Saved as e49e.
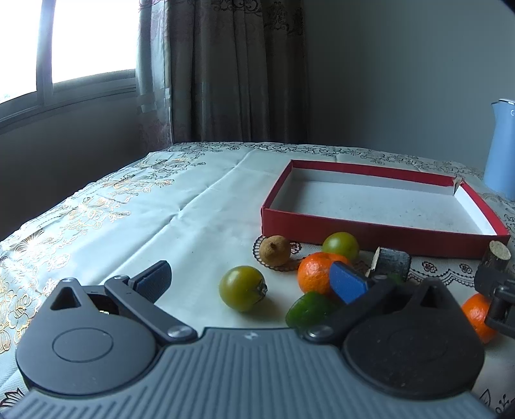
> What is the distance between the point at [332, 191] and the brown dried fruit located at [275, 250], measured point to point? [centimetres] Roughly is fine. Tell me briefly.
~19 centimetres
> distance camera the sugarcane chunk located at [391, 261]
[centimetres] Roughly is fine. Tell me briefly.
It's 16 centimetres away.
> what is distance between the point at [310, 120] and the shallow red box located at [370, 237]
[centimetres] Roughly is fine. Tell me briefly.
124 centimetres or so.
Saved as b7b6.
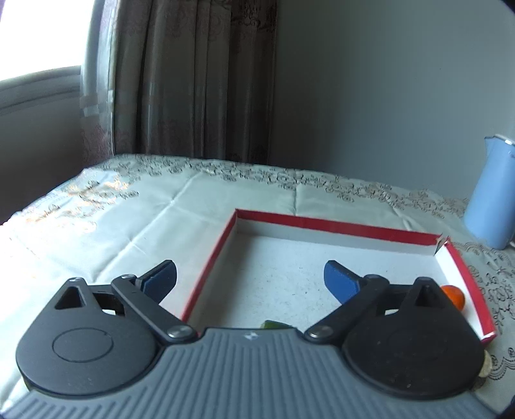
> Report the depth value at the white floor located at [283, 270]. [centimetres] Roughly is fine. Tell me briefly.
26 centimetres from the camera.
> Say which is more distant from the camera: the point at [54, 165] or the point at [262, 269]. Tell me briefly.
The point at [54, 165], by depth.
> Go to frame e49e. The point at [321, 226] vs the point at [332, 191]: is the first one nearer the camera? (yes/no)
Yes.
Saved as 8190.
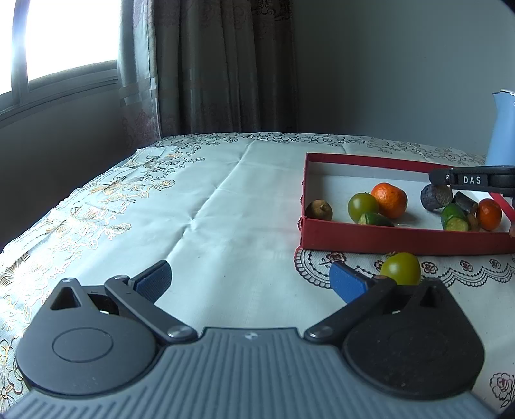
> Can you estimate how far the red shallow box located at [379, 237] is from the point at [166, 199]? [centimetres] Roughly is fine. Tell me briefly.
Approximately 26 centimetres.
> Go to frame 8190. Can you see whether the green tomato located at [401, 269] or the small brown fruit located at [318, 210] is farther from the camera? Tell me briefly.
My answer is the small brown fruit.
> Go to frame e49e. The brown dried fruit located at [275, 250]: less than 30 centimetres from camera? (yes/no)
Yes.
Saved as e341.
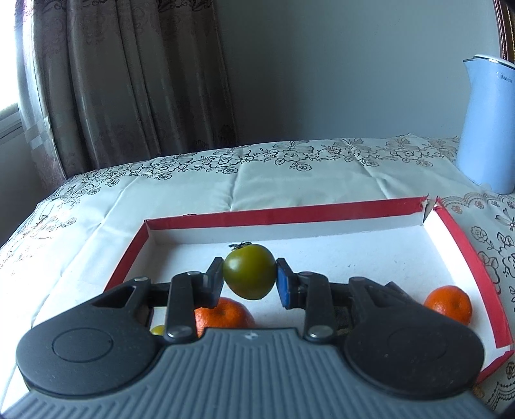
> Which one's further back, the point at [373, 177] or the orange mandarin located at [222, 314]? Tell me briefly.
The farther one is the point at [373, 177].
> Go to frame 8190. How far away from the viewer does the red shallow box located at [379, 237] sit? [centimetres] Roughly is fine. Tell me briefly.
It's 19 centimetres away.
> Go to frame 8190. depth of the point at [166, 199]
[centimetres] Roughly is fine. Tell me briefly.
That's 32 centimetres.
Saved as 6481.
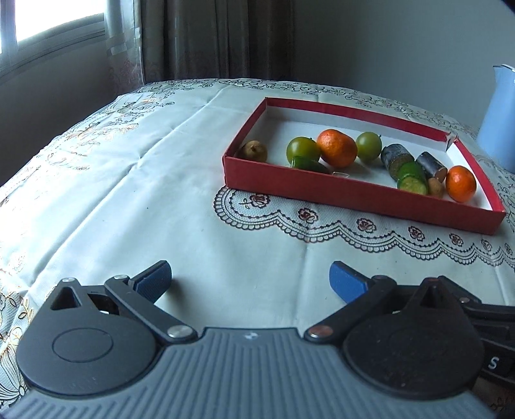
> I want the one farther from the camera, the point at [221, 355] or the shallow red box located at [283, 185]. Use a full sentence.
The more distant is the shallow red box located at [283, 185].
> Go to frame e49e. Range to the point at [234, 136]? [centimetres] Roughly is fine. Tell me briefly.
Around 93 centimetres.
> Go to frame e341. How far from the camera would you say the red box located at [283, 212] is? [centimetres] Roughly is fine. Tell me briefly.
I'd estimate 23 centimetres.
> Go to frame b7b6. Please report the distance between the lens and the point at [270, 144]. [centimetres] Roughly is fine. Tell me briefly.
I'd estimate 129 centimetres.
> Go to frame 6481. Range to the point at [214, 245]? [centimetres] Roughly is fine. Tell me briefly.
The depth is 18 centimetres.
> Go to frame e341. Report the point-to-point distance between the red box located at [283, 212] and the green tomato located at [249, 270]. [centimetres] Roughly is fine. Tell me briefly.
I get 11 centimetres.
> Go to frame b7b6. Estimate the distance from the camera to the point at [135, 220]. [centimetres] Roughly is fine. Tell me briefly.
Maybe 33 centimetres.
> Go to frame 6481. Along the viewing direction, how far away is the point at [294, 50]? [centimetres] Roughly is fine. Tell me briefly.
109 centimetres from the camera.
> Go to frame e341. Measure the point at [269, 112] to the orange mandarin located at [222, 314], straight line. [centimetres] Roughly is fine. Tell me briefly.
About 108 centimetres.
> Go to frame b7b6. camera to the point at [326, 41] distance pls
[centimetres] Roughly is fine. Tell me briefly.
It's about 92 centimetres away.
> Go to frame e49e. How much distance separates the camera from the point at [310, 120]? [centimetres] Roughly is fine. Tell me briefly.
Its depth is about 131 centimetres.
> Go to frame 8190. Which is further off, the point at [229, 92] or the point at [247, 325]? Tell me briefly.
That would be the point at [229, 92].
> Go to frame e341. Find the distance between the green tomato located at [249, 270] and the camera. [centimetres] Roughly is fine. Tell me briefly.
13 centimetres or so.
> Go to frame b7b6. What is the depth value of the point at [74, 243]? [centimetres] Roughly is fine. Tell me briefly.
26 centimetres, roughly.
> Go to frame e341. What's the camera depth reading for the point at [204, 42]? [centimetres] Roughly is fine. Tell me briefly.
Maybe 93 centimetres.
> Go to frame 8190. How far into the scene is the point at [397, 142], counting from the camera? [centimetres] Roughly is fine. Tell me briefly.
Estimated at 54 centimetres.
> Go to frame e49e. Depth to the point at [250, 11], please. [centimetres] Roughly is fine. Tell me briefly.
Its depth is about 76 centimetres.
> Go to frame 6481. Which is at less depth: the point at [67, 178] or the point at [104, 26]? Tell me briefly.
The closer one is the point at [67, 178].
